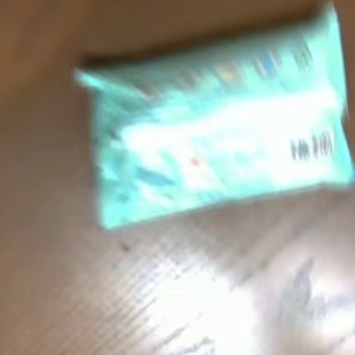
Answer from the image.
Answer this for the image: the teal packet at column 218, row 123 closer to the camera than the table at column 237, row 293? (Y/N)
Y.

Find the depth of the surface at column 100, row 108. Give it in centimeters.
About 23.1 centimeters.

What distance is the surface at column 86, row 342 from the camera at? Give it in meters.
About 0.271 meters.

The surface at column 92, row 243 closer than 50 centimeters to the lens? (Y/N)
Y.

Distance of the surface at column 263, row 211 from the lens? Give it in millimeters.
About 261 millimeters.

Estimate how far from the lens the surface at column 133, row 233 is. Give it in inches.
About 10.1 inches.

